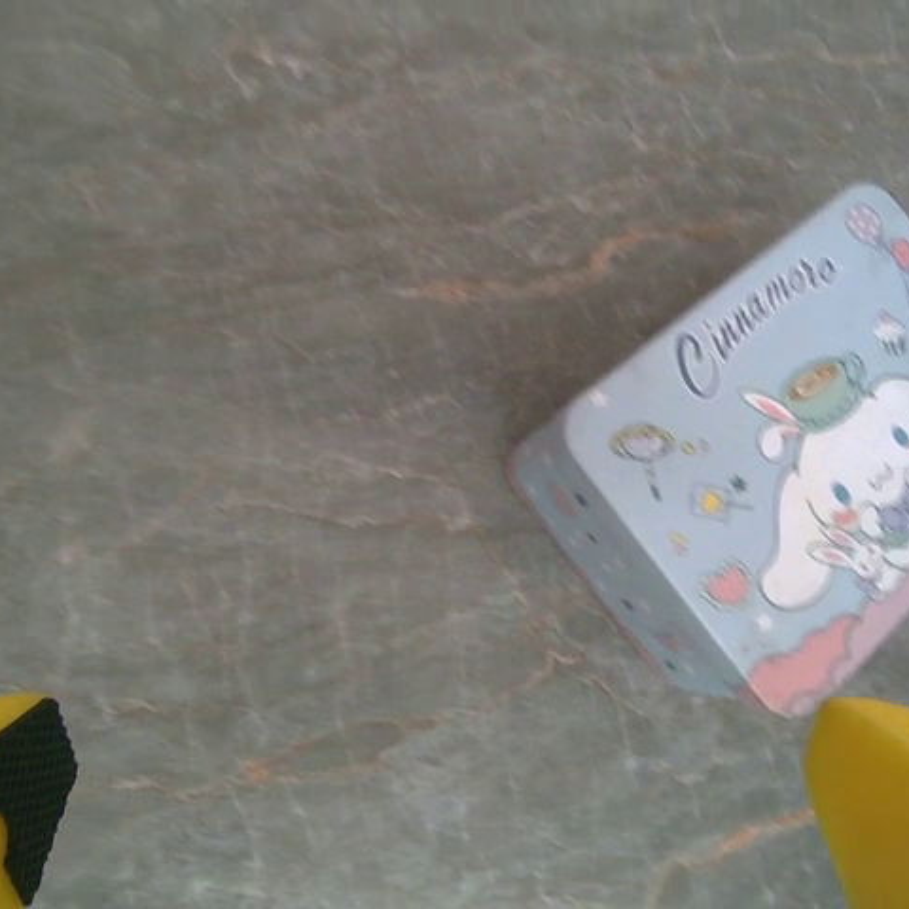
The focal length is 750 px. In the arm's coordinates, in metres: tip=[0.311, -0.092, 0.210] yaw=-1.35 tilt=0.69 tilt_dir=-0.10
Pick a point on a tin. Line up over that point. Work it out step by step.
Tin: at (794, 445)
Going straight down, the gripper lands at: (311, 648)
Gap right in the image ≈ 0.158 m
Gap up in the image ≈ 0.068 m
Image right, in the arm's axes = (cos(yaw), sin(yaw)) = (cos(-1.35), sin(-1.35)) = (0.219, -0.976)
Image up, in the arm's axes = (-sin(yaw), cos(yaw)) = (0.976, 0.219)
Move = gap right × image right + gap up × image up = 0.158 × (0.219, -0.976) + 0.068 × (0.976, 0.219) = (0.101, -0.139) m
Target = tip + move = (0.311, -0.092) + (0.101, -0.139) = (0.412, -0.231) m
Distance to move = √(0.101² + (-0.139)²) = 0.172 m
Already lined up (within 0.02 m)? 0.172 ≥ 0.02, so no
